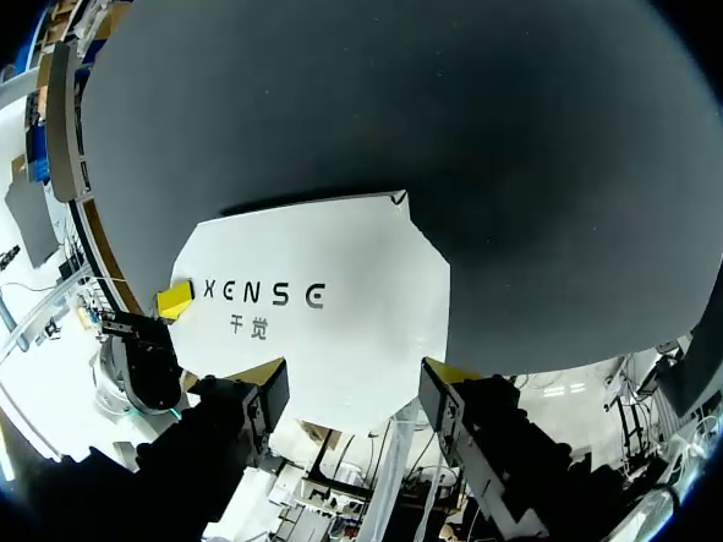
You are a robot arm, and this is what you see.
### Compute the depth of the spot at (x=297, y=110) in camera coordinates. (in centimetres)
~17.4 cm.

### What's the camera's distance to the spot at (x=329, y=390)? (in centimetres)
~13.5 cm.

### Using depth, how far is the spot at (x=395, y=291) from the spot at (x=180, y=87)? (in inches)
~12.5 in.

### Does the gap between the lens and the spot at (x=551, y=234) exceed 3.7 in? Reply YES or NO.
YES.

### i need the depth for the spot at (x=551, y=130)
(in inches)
~4.9 in.

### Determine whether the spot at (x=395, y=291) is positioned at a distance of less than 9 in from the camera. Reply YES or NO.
YES.

